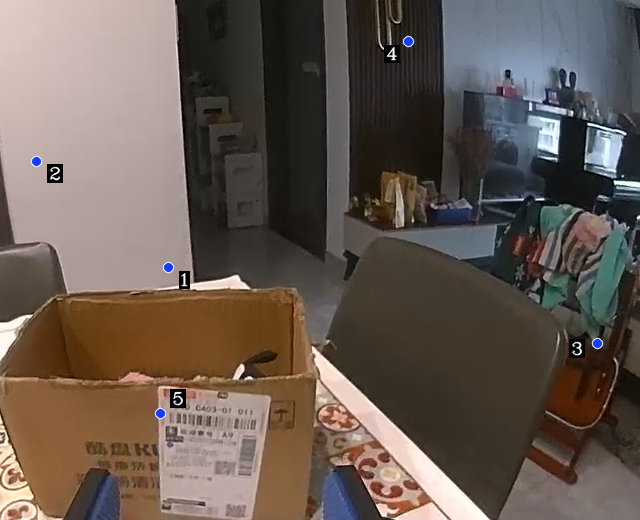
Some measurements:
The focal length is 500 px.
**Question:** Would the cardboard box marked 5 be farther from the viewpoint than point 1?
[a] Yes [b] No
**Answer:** b

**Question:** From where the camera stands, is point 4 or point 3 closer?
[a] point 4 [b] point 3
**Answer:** b

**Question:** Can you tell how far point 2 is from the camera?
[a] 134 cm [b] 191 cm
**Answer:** a

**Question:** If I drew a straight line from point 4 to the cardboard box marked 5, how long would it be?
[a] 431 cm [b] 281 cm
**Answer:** b

